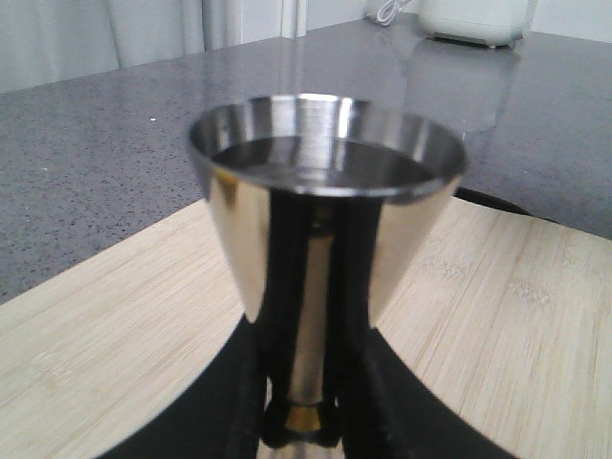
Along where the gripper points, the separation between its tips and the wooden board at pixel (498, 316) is 9.5 centimeters.
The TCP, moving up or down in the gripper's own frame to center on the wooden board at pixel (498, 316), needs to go 5.4 centimeters down.
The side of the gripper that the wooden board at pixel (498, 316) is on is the right.
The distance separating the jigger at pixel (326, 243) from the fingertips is 6.0 centimeters.
